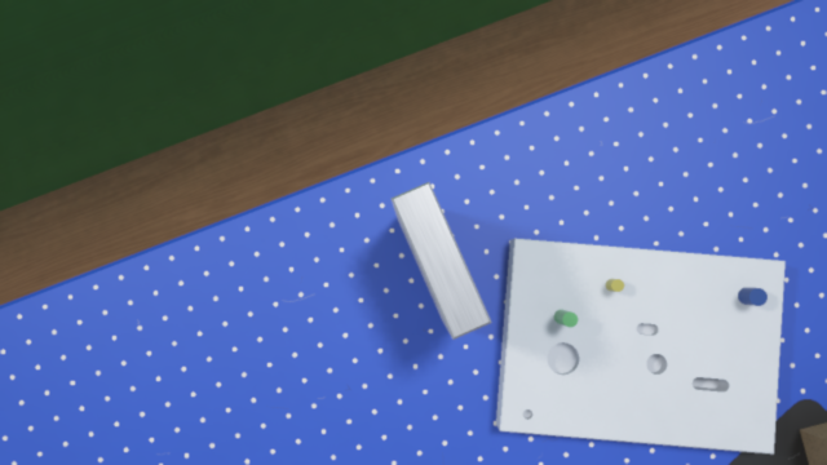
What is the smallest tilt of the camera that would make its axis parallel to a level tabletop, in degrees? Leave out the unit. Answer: 87
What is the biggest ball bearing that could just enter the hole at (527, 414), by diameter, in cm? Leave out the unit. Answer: 0.5
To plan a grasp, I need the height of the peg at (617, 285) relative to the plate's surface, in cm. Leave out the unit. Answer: 1.0
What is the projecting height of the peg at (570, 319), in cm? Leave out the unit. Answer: 2.0
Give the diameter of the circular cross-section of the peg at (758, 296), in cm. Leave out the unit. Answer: 0.8
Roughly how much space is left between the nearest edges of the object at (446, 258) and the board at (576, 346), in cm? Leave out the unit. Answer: 1.6
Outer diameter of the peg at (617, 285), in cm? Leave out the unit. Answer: 0.6
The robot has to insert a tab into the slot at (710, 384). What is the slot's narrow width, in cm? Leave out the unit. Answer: 0.6
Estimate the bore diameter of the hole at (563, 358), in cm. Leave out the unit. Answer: 1.5
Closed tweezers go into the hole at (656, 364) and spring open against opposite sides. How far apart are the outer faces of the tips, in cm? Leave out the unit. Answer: 1.0
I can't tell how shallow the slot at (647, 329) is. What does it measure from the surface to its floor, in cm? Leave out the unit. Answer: 0.5
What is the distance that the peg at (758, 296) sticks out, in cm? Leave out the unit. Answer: 1.2
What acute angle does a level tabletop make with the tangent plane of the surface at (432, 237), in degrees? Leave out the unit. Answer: 0
